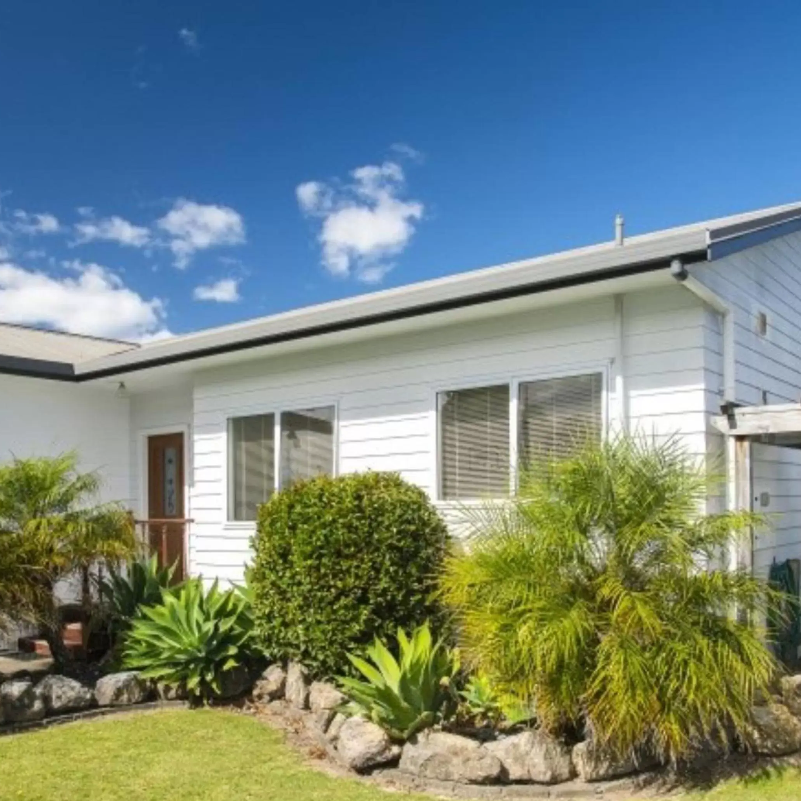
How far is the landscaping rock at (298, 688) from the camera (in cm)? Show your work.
Opposite edges: (299, 663), (295, 707)
Real size ≈ 36.2 cm
Apparent size = sqrt((299 - 295)^2 + (707 - 663)^2) = 44 px
Focal length ≈ 820 px
Depth = focal length * real size / apparent size = 820 * 36.2 / 44 = 674.6 cm
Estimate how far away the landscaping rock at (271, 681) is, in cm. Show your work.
Opposite edges: (269, 665), (269, 702)
Real size ≈ 30.9 cm
Apparent size = 702 - 665 = 37 px
Depth = focal length * real size / apparent size = 820 * 30.9 / 37 = 684.8 cm
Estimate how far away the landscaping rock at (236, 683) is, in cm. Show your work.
Opposite edges: (234, 667), (234, 700)
Real size ≈ 28.0 cm
Apparent size = 700 - 667 = 33 px
Depth = focal length * real size / apparent size = 820 * 28.0 / 33 = 695.8 cm
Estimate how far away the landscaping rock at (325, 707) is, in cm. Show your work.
Opposite edges: (324, 682), (324, 733)
Real size ≈ 38.9 cm
Apparent size = 733 - 682 = 51 px
Depth = focal length * real size / apparent size = 820 * 38.9 / 51 = 625.5 cm
